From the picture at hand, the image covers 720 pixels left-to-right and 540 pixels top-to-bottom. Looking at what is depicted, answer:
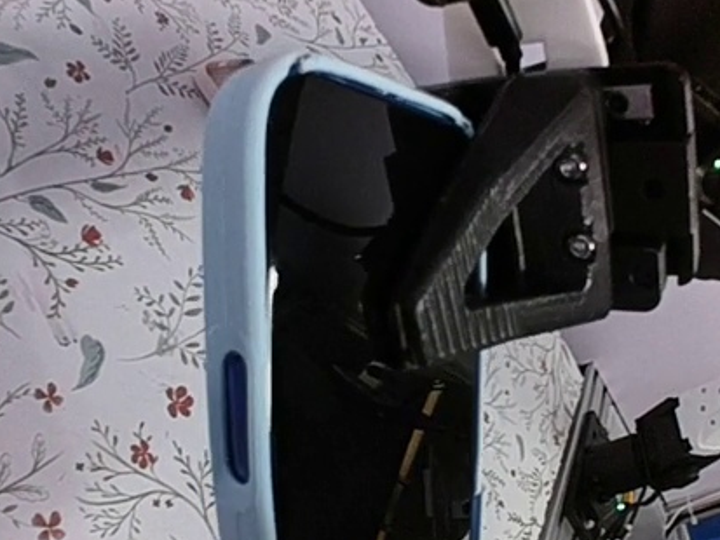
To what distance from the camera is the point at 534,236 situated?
144 mm

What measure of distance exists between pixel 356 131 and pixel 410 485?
0.225 ft

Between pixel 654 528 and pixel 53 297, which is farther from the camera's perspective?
pixel 654 528

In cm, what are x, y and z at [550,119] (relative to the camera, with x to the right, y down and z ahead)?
(4.2, -3.4, 12.5)

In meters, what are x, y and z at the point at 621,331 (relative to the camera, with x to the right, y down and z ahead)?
(0.360, 0.084, 0.762)

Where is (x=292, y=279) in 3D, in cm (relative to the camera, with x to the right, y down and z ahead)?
(-1.0, 0.1, 8.5)

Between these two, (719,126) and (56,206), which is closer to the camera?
(719,126)

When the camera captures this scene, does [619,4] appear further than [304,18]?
No

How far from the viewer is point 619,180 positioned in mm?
146

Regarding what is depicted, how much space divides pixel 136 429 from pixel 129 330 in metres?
0.049

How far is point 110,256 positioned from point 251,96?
9.22 inches

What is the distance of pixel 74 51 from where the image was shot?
31.7 centimetres

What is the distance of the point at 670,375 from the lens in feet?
2.472

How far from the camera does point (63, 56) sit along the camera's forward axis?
12.16 inches

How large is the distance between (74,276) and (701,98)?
0.917 ft

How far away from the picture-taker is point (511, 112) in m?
0.130

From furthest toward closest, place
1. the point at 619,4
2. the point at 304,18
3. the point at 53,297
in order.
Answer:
1. the point at 304,18
2. the point at 53,297
3. the point at 619,4

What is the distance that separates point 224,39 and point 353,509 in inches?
16.90

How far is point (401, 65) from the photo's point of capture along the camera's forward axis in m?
0.756

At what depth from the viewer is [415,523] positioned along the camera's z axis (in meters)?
0.114

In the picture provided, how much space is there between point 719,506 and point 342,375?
936mm

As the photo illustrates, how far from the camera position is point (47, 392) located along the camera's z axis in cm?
22.5

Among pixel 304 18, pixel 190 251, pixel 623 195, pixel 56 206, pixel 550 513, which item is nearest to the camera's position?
pixel 623 195
